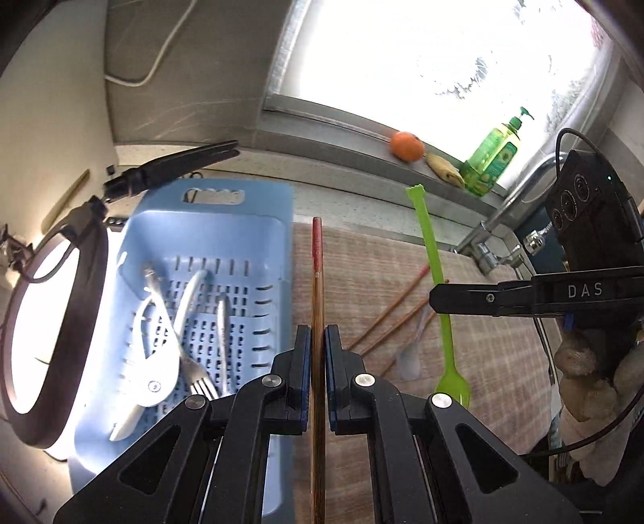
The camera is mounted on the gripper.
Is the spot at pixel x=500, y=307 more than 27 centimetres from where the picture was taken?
Nope.
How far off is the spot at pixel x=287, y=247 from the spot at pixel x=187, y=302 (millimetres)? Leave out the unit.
120
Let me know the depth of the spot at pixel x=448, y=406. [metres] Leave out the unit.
0.062
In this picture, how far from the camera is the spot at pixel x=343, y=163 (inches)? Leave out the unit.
17.1
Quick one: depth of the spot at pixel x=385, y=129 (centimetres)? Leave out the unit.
47.1
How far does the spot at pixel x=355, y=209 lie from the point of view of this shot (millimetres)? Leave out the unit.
450
